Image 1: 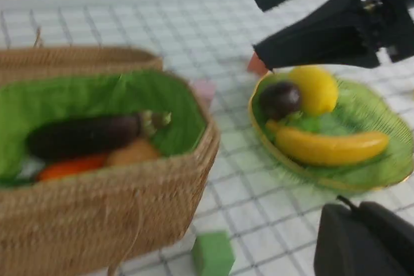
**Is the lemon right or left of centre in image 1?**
right

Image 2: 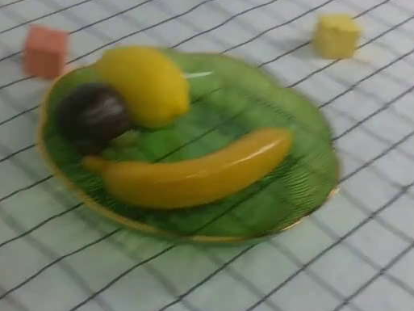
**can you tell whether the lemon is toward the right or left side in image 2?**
left

